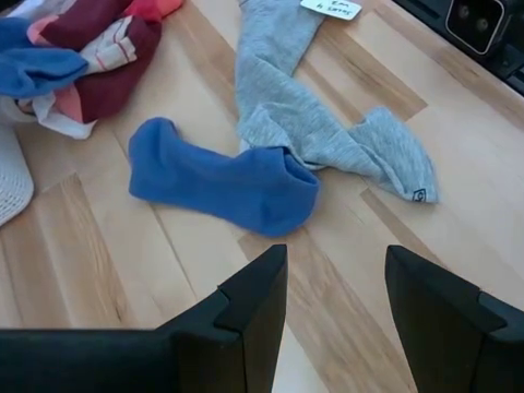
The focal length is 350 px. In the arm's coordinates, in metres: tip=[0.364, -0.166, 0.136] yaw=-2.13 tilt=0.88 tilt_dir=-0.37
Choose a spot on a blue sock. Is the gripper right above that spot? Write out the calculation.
Blue sock: pixel (225, 187)
Spot straight below the gripper: (371, 328)
Offset right in the picture ≈ -0.090 m
Offset up in the picture ≈ 0.092 m
Picture right, in the arm's axes = (cos(yaw), sin(yaw)) = (cos(-2.13), sin(-2.13)) = (-0.531, -0.848)
Picture up, in the arm's axes = (-sin(yaw), cos(yaw)) = (0.848, -0.531)
Move = offset right × picture right + offset up × picture up = -0.090 × (-0.531, -0.848) + 0.092 × (0.848, -0.531) = (0.126, 0.027) m
New position = tip + move = (0.364, -0.166) + (0.126, 0.027) = (0.490, -0.139) m
Length of the move = √(0.126² + 0.027²) = 0.129 m
Lined up (within 0.02 m)? 0.129 ≥ 0.02, so no
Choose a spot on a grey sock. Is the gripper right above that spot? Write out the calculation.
Grey sock: pixel (314, 120)
Spot straight below the gripper: (371, 328)
Offset right in the picture ≈ -0.026 m
Offset up in the picture ≈ 0.143 m
Picture right, in the arm's axes = (cos(yaw), sin(yaw)) = (cos(-2.13), sin(-2.13)) = (-0.531, -0.848)
Picture up, in the arm's axes = (-sin(yaw), cos(yaw)) = (0.848, -0.531)
Move = offset right × picture right + offset up × picture up = -0.026 × (-0.531, -0.848) + 0.143 × (0.848, -0.531) = (0.135, -0.054) m
New position = tip + move = (0.364, -0.166) + (0.135, -0.054) = (0.499, -0.220) m
Length of the move = √(0.135² + (-0.054)²) = 0.145 m
Lined up (within 0.02 m)? 0.145 ≥ 0.02, so no
